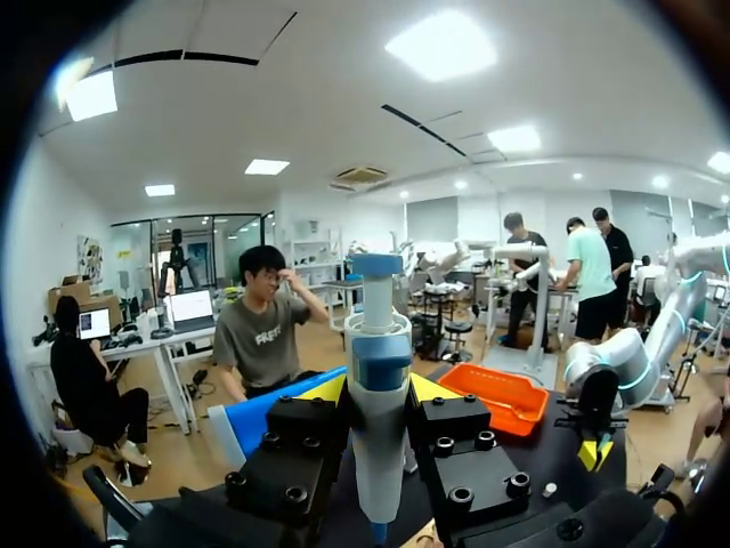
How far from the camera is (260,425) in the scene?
23.2cm

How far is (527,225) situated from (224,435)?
546.5cm

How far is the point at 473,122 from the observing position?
2080 millimetres

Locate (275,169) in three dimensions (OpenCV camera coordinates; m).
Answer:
(-1.602, -1.846, 3.292)

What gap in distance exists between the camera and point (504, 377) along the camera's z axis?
0.584 m

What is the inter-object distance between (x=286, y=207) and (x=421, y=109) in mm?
3422

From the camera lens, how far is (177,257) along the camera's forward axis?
211.4 centimetres

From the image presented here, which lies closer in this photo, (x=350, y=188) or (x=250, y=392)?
(x=250, y=392)

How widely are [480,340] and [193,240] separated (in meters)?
6.015

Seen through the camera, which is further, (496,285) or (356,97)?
(496,285)

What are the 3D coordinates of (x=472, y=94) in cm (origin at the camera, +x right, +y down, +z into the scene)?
(87.2, -173.5, 155.1)

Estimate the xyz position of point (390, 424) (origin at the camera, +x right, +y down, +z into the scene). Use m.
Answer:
(0.006, 0.056, 0.088)

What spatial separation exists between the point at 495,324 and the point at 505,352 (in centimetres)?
100.3

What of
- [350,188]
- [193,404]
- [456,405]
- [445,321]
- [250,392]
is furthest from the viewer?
[350,188]

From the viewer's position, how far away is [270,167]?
3.169 m

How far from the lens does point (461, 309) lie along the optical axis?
450.1cm

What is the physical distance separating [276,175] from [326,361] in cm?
313.8

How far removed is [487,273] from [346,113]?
3263 millimetres

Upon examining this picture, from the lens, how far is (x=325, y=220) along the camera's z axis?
5069 millimetres

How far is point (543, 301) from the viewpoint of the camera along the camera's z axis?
1752 mm

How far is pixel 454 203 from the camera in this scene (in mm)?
5518

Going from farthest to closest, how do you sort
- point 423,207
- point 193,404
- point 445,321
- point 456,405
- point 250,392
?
point 423,207 > point 445,321 > point 193,404 > point 250,392 > point 456,405

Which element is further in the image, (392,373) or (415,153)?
(415,153)
